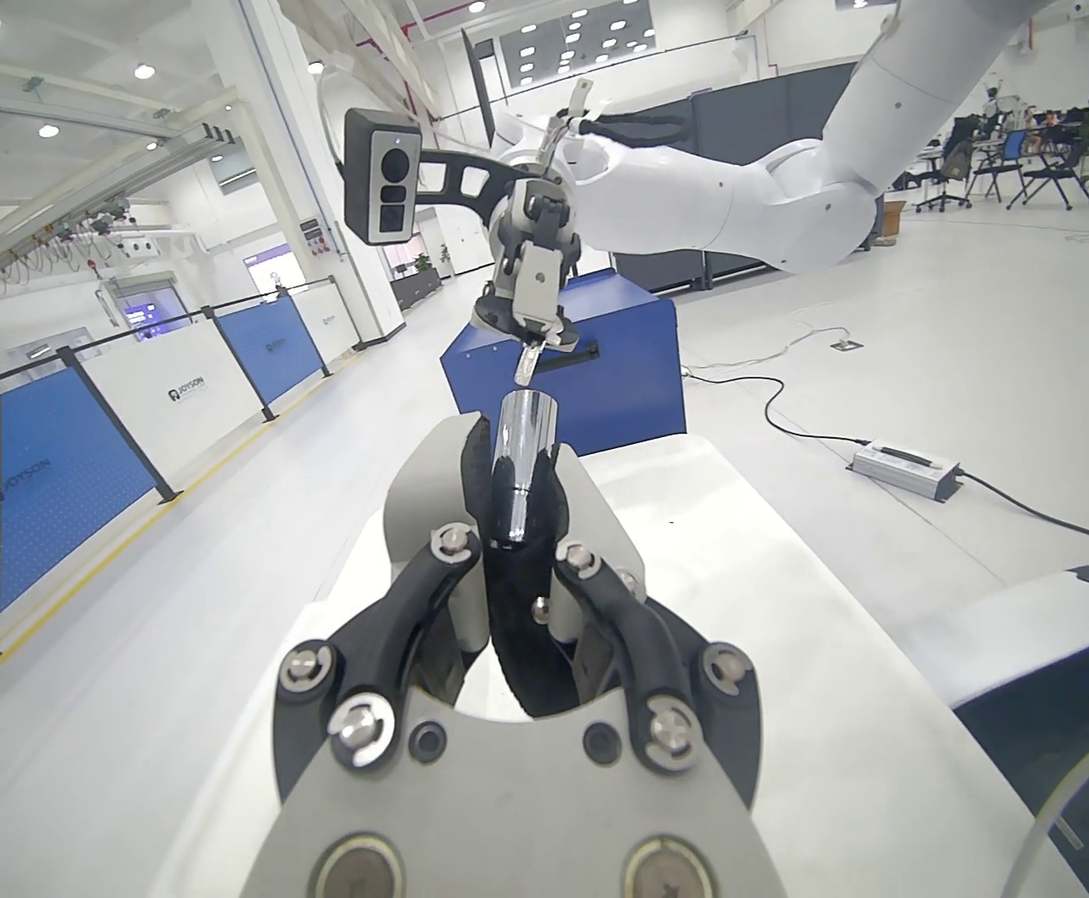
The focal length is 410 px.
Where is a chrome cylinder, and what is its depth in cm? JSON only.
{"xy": [527, 416], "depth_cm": 13.0}
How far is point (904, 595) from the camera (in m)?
0.94
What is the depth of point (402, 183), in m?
0.24
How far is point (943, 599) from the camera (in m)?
0.89
